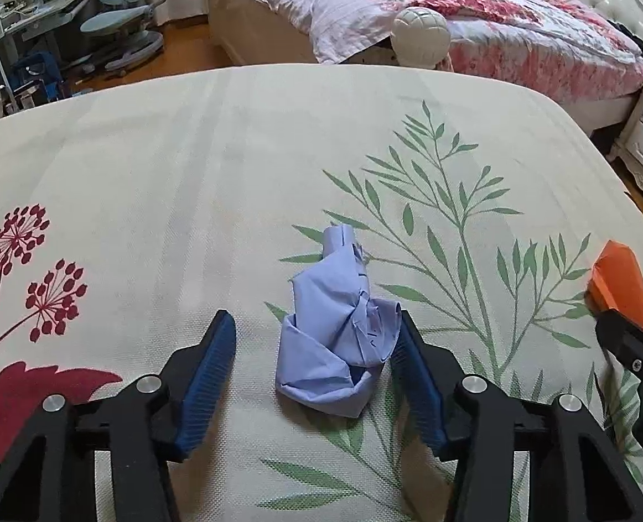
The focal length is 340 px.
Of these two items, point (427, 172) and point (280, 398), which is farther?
point (427, 172)

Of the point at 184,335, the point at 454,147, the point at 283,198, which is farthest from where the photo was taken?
the point at 454,147

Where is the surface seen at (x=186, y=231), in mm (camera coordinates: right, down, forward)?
(-62, -13, 148)

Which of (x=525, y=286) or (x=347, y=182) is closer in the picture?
(x=525, y=286)

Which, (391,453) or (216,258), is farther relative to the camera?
(216,258)

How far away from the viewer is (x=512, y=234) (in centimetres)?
15.6

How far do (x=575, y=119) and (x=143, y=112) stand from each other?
1.259 m

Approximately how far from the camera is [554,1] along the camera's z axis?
1038 millimetres

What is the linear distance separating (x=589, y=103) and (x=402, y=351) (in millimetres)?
1290

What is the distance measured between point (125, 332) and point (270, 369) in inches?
2.37

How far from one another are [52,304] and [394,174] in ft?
0.604

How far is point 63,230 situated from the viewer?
14.5cm

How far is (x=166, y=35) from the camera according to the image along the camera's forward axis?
1914 millimetres

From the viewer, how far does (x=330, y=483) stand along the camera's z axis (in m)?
0.094

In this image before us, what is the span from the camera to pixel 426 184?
172 mm

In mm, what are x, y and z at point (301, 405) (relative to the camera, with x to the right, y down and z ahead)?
(-7, 49, 109)

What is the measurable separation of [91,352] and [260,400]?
0.072 m

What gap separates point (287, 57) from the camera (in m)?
0.722

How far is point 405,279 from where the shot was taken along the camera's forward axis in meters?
0.139

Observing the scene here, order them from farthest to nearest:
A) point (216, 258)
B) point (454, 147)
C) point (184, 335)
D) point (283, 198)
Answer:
point (454, 147) → point (283, 198) → point (216, 258) → point (184, 335)

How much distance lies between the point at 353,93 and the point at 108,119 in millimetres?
186

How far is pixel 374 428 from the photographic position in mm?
105

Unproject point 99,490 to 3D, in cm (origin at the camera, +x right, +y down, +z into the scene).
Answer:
(-7.6, 8.3, 8.1)
